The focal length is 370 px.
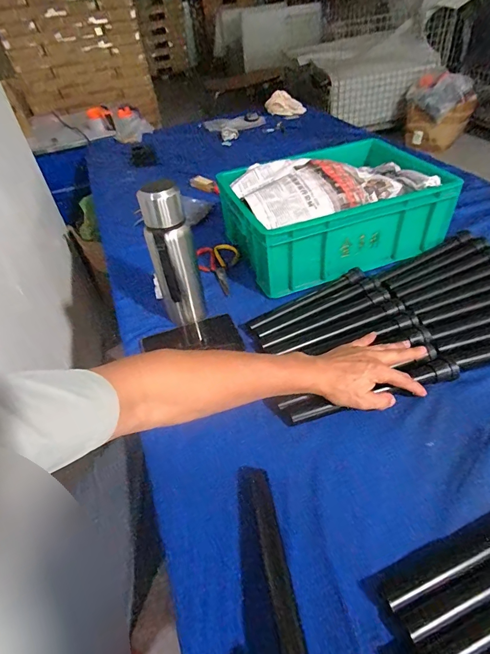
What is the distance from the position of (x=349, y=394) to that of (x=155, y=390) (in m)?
0.24

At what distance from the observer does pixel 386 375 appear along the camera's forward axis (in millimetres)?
485

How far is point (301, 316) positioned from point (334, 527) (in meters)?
0.33

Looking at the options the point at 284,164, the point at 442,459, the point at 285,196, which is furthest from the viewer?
the point at 284,164

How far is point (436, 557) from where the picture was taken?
0.37m

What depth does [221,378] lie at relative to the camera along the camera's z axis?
411 millimetres

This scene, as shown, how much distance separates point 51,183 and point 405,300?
1581 mm

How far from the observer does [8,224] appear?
3.751 feet

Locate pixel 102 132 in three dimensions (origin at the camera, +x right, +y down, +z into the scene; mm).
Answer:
(-633, -863, 1659)

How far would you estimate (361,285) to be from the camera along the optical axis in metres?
0.68

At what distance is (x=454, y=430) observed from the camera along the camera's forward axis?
1.574ft

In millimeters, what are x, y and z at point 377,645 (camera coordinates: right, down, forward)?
(116, 278, 326)

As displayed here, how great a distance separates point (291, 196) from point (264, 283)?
168mm

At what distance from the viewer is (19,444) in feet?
0.82

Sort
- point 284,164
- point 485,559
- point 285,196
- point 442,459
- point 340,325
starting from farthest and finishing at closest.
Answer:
point 284,164 > point 285,196 > point 340,325 > point 442,459 > point 485,559

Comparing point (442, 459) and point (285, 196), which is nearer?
point (442, 459)

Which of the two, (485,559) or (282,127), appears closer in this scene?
(485,559)

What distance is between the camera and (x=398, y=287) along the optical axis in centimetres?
66.8

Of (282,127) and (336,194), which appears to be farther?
(282,127)

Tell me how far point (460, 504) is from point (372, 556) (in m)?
0.12

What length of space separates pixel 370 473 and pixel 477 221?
0.65 m

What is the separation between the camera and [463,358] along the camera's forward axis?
545mm

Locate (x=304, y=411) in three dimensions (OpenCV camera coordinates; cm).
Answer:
(8.2, 11.6, 51.1)
